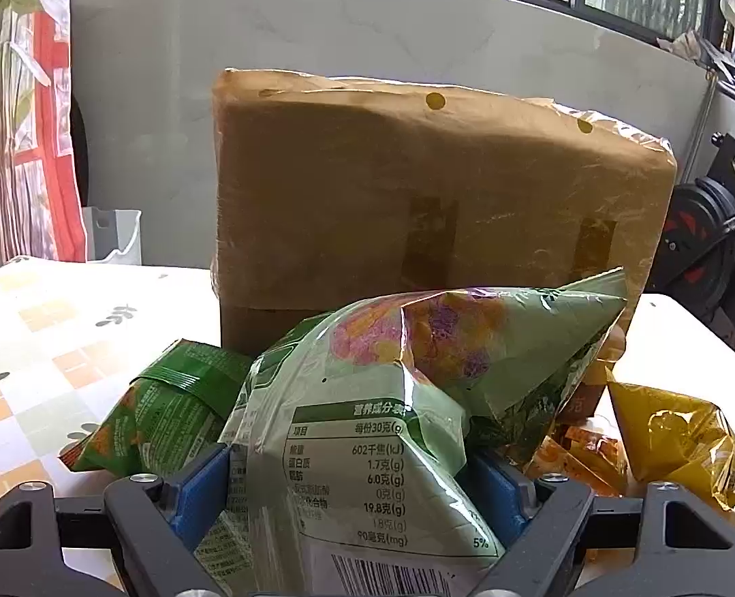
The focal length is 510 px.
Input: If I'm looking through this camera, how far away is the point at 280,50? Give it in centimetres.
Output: 129.7 centimetres
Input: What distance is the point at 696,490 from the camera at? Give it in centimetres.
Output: 24.0 centimetres
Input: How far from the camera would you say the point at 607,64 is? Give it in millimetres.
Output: 1485 millimetres
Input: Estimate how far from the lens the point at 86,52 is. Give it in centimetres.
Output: 116.5 centimetres
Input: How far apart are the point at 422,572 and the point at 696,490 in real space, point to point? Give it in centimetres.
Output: 23.7 centimetres
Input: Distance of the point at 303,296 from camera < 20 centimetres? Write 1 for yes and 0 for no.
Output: 0
